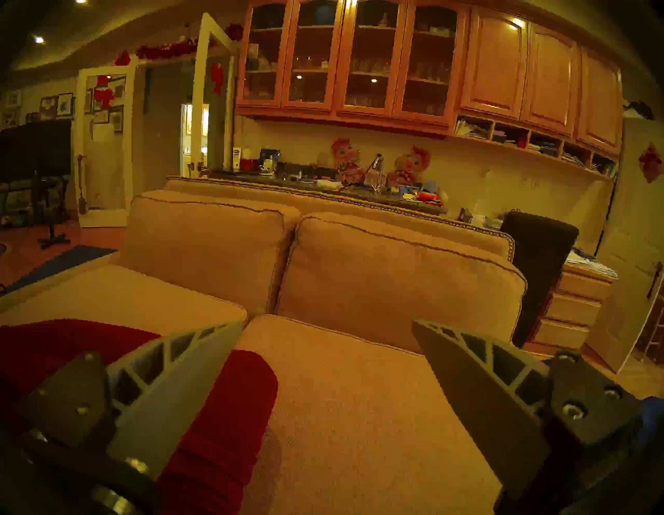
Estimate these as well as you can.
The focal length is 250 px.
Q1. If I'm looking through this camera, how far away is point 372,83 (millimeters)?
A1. 1694 mm.

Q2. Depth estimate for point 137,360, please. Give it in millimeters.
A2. 67 mm.

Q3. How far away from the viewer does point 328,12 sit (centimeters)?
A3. 158.1 cm.

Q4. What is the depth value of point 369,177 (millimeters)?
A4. 2143 mm.

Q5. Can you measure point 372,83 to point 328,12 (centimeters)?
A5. 65.5 cm.

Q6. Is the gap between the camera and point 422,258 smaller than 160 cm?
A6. Yes.

